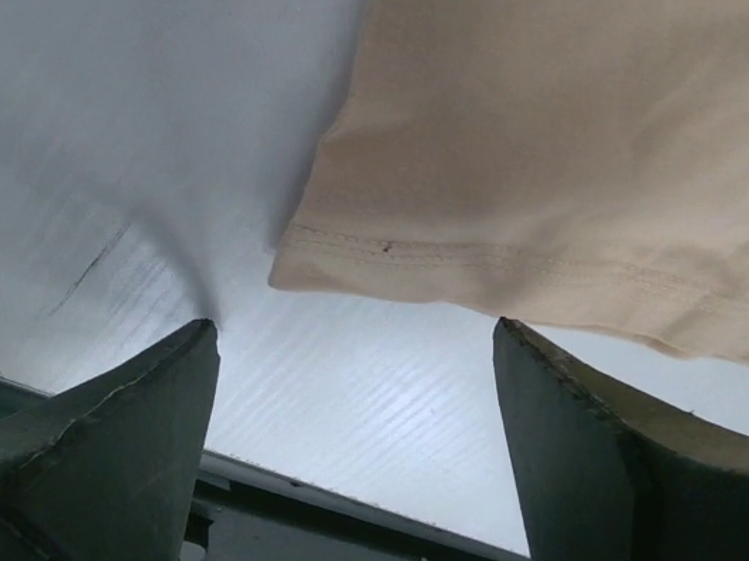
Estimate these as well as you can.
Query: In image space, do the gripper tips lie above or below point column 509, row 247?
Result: below
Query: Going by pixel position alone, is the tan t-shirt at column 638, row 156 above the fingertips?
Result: yep
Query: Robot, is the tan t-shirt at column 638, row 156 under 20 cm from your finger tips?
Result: yep
